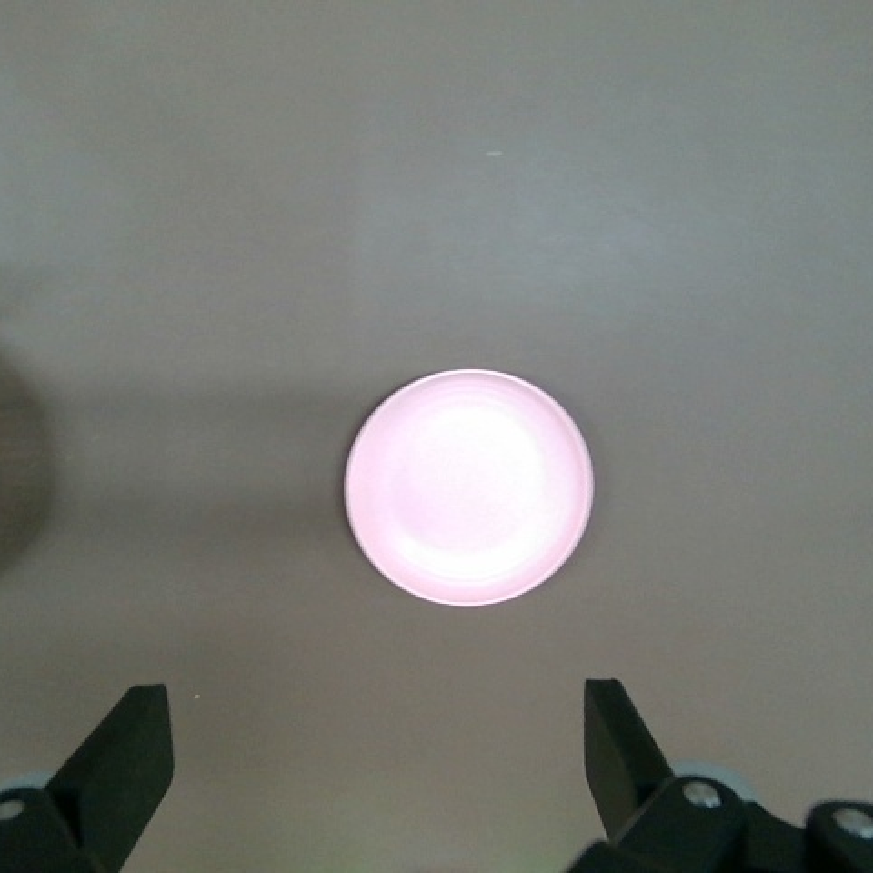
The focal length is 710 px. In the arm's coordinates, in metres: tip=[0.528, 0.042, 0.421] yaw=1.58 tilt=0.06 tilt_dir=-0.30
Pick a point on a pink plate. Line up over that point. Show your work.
Pink plate: at (470, 473)
Spot straight below the gripper: (415, 424)
Gap right in the picture ≈ 0.045 m
Gap up in the picture ≈ -0.042 m
Picture right, in the arm's axes = (cos(yaw), sin(yaw)) = (cos(1.58), sin(1.58)) = (-0.009, 1.000)
Picture up, in the arm's axes = (-sin(yaw), cos(yaw)) = (-1.000, -0.009)
Move = gap right × picture right + gap up × picture up = 0.045 × (-0.009, 1.000) + (-0.042) × (-1.000, -0.009) = (0.042, 0.045) m
New position = tip + move = (0.528, 0.042) + (0.042, 0.045) = (0.570, 0.087) m
Length of the move = √(0.042² + 0.045²) = 0.062 m
Lined up before moving (within 0.02 m)? 0.062 ≥ 0.02, so no
